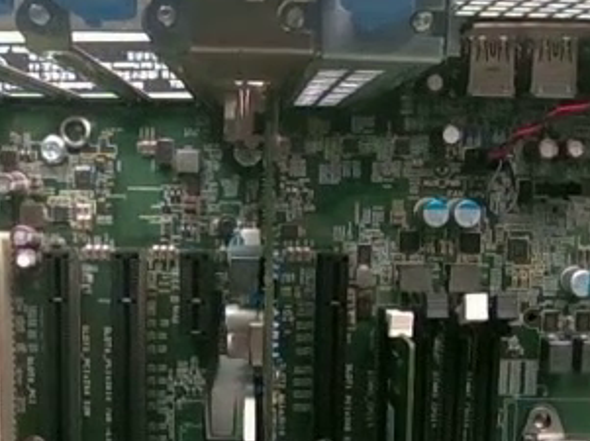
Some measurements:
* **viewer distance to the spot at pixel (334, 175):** 9.2 inches
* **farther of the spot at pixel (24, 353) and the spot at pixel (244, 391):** the spot at pixel (24, 353)
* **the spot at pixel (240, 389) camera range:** 6.7 inches
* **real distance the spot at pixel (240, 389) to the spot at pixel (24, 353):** 3.7 inches
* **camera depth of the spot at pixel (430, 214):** 9.1 inches
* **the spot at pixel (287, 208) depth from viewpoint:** 9.3 inches
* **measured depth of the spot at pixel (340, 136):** 9.2 inches
